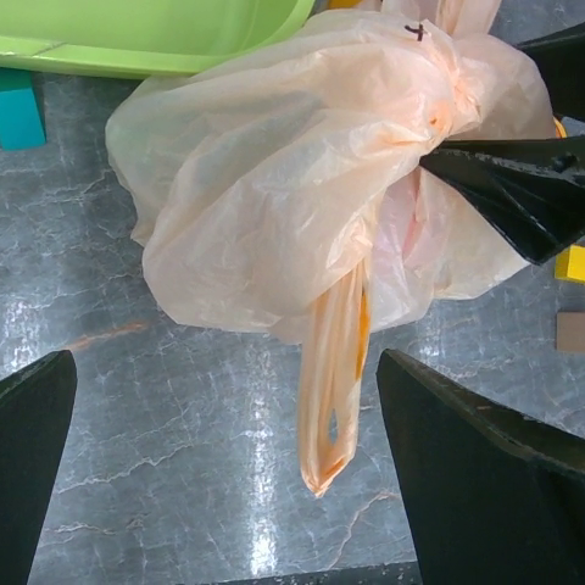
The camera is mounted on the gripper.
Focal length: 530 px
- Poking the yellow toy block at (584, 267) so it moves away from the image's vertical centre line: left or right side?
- left
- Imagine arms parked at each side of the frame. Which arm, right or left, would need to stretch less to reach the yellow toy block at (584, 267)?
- right
